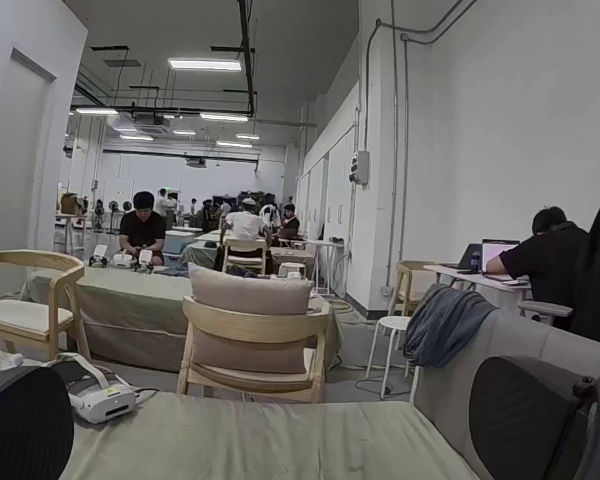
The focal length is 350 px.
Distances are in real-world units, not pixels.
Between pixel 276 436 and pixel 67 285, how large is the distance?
1178mm

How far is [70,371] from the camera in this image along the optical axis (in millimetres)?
807

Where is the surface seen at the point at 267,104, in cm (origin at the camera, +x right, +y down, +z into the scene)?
(-77.4, -325.7, 808.7)

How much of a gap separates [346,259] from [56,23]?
15.152 ft

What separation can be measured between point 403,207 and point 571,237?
8.223 feet

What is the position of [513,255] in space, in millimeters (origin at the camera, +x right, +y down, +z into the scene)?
(1004, 102, 1485)

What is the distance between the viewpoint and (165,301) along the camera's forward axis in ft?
6.49

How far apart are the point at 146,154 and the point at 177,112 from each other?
1168 mm

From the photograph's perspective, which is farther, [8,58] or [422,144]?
[422,144]

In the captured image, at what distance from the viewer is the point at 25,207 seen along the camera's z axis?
2847mm

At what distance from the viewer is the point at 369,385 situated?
2182 mm

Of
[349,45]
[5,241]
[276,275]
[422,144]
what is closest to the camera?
[5,241]

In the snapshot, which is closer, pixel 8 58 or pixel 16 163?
pixel 8 58

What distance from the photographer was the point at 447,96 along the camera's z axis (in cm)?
337.7

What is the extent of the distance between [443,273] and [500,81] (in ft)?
5.41

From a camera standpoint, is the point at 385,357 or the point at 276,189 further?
the point at 276,189

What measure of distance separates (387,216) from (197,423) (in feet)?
10.75

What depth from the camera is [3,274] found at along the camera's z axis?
2.56 meters

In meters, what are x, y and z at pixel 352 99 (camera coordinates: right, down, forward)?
(0.807, -2.063, 4.954)

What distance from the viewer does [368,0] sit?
407.7cm

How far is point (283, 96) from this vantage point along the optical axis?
810.3cm

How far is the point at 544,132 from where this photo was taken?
6.527 feet

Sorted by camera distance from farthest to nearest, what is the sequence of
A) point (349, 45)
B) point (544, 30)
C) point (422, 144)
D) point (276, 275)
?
point (349, 45), point (276, 275), point (422, 144), point (544, 30)
